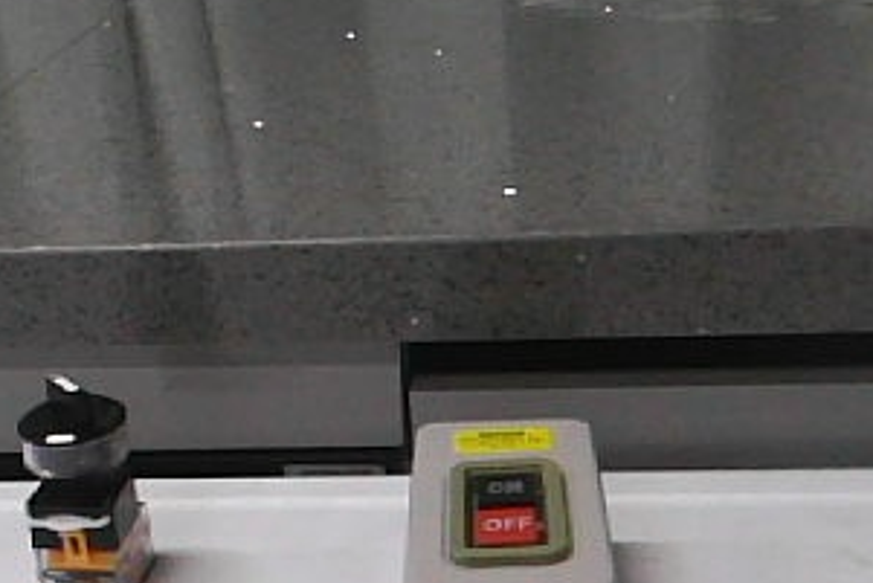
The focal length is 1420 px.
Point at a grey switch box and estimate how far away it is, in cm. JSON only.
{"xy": [509, 572], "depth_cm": 38.0}
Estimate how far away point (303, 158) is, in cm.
59.3
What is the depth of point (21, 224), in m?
0.532
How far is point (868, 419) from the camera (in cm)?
51.2
